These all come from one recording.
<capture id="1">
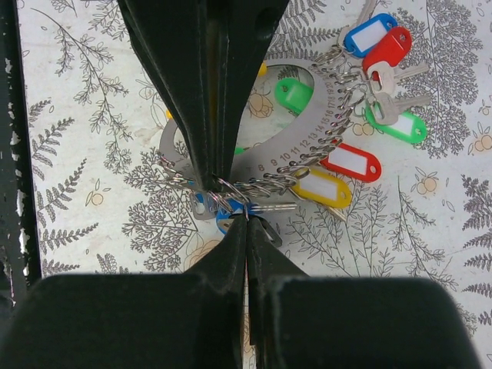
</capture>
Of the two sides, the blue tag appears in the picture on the right.
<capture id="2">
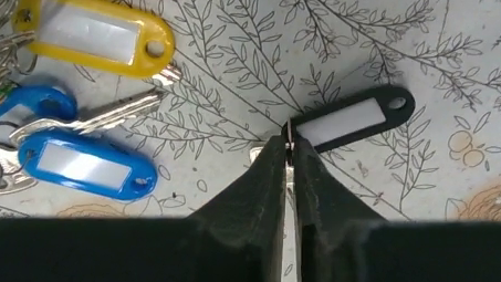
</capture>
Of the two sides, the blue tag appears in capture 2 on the left.
